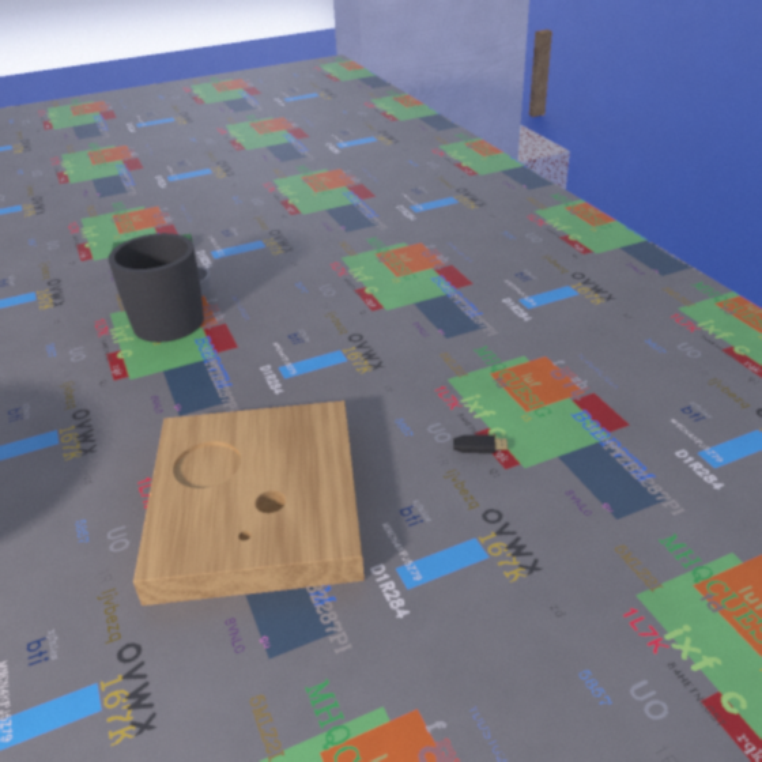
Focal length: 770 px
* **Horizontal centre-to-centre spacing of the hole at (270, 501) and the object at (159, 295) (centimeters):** 24
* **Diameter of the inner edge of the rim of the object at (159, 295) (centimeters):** 5
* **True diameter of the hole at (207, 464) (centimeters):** 4
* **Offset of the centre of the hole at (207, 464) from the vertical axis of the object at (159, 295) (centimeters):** 19
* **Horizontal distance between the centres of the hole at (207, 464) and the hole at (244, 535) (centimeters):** 6
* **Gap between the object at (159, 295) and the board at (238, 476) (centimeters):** 11
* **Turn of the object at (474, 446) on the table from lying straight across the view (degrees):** 3
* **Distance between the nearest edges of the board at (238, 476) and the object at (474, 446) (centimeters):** 6
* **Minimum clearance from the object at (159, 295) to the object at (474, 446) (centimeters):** 23
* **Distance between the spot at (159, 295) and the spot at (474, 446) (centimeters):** 25
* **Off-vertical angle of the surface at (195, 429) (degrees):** 90
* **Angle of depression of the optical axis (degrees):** 37
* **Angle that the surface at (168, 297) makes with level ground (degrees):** 87
